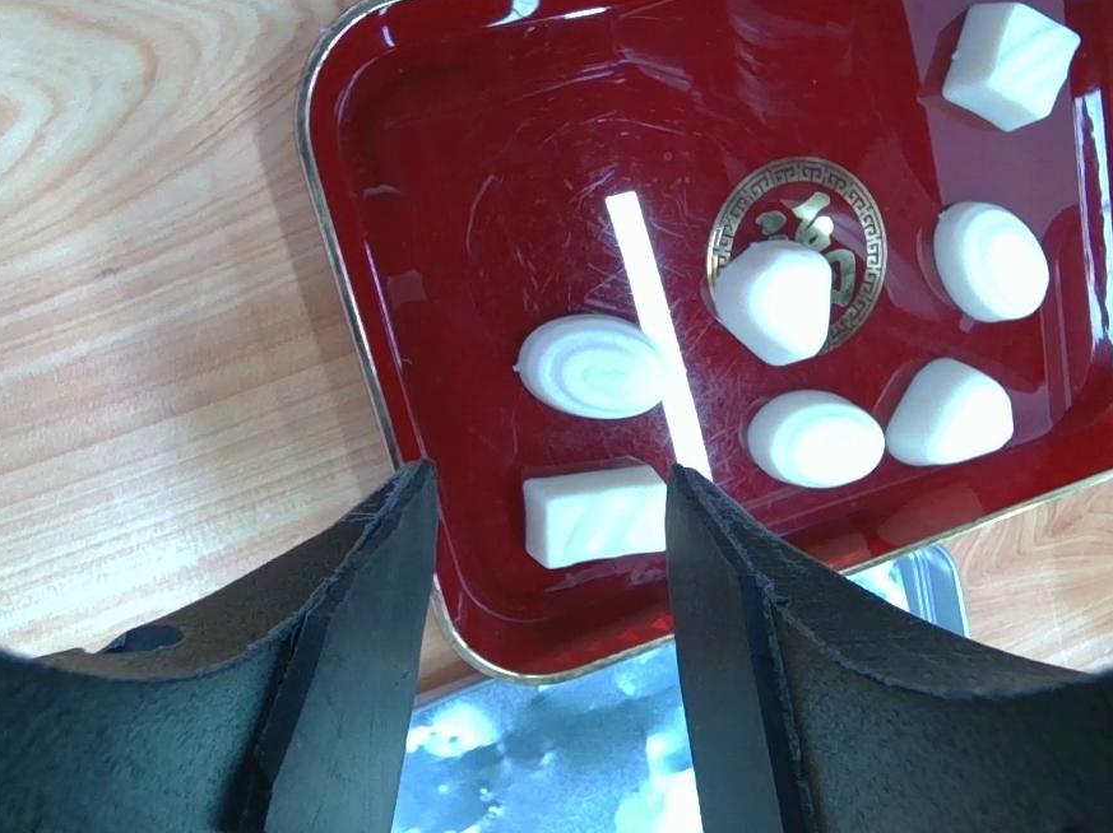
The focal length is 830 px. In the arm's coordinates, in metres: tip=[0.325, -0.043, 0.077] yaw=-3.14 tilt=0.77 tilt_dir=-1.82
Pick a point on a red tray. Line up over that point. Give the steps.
Red tray: pixel (699, 73)
Where the gripper would land: (491, 423)
Gap right in the image ≈ 0.054 m
Gap up in the image ≈ 0.090 m
Image right, in the arm's axes = (cos(yaw), sin(yaw)) = (cos(-3.14), sin(-3.14)) = (-1.000, -0.002)
Image up, in the arm's axes = (-sin(yaw), cos(yaw)) = (0.002, -1.000)
Move = gap right × image right + gap up × image up = 0.054 × (-1.000, -0.002) + 0.090 × (0.002, -1.000) = (-0.054, -0.090) m
Target = tip + move = (0.325, -0.043) + (-0.054, -0.090) = (0.271, -0.133) m
Distance to move = √((-0.054)² + (-0.090)²) = 0.105 m
Lined up before the move (within 0.02 m)? 0.105 ≥ 0.02, so no
